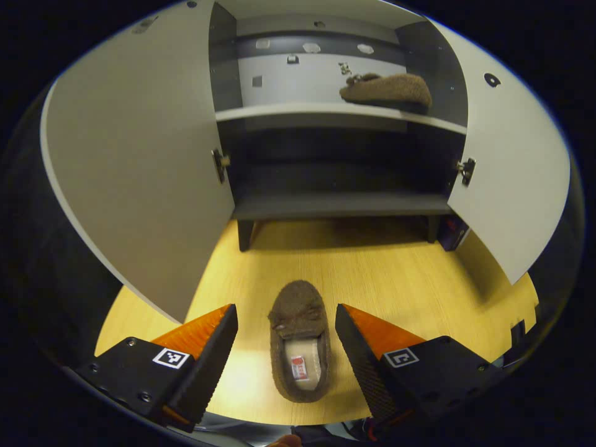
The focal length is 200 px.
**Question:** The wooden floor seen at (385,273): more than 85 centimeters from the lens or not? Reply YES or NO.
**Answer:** NO

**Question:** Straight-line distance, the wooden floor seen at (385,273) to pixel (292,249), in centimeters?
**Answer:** I'd say 21.4 centimeters.

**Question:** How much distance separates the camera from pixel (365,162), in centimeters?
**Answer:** Somewhere near 55.5 centimeters.

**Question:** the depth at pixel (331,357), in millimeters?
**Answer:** Its depth is about 235 millimeters.

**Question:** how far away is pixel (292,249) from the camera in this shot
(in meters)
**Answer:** It's about 0.446 meters away.

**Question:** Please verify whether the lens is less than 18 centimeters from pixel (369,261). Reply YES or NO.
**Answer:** NO

